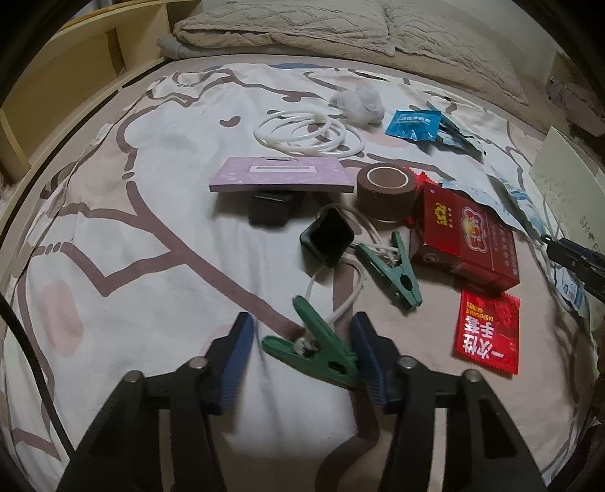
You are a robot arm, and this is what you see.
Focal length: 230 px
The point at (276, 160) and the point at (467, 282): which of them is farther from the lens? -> The point at (276, 160)
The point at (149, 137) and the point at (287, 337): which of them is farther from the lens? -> The point at (149, 137)
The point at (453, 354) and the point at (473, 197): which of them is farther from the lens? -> The point at (473, 197)
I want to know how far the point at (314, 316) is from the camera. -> Roughly 10.5 centimeters
